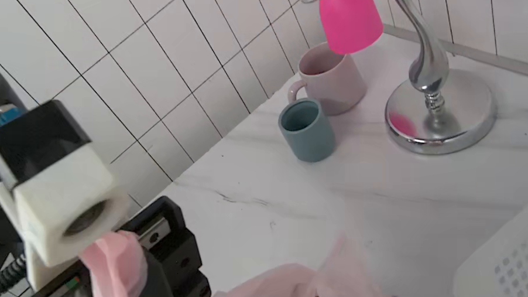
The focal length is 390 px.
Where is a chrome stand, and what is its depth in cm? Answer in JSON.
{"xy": [440, 111], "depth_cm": 57.1}
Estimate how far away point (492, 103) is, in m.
0.546
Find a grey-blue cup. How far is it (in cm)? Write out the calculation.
Position in the image: (304, 123)
Edge pixels: (286, 141), (328, 120)
Apparent size = √((328 − 286)² + (141 − 120)²) = 47 px
Real size ≈ 7.2 cm
Depth = focal length × real size ÷ apparent size = 390 × 7.2 ÷ 47 = 59.7 cm
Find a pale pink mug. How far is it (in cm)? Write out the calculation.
Position in the image: (331, 81)
Edge pixels: (299, 69), (364, 94)
Apparent size = √((364 − 299)² + (94 − 69)²) = 70 px
Real size ≈ 12.1 cm
Depth = focal length × real size ÷ apparent size = 390 × 12.1 ÷ 70 = 67.4 cm
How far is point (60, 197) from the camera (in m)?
0.136
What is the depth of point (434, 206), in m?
0.504
